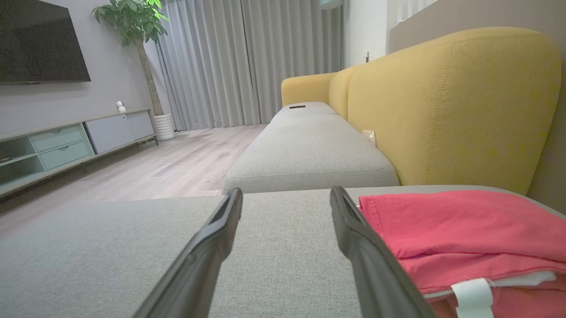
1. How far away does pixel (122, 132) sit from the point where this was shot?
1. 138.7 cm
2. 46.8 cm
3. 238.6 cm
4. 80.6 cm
3
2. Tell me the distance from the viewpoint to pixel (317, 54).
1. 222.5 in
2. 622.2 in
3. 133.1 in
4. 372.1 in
3
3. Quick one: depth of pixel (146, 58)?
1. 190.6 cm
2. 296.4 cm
2
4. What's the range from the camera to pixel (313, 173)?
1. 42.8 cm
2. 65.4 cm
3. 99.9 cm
2
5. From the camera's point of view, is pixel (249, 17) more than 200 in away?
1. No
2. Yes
1
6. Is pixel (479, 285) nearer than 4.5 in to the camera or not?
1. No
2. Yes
1
